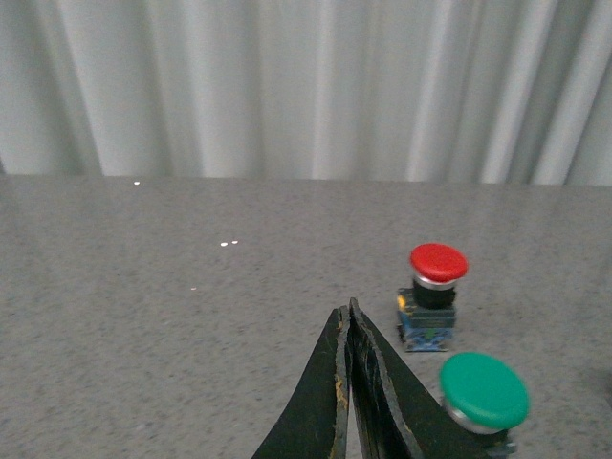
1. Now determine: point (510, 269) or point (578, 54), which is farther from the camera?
point (578, 54)
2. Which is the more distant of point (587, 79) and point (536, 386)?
point (587, 79)
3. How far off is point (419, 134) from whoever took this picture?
approximately 54.2 centimeters
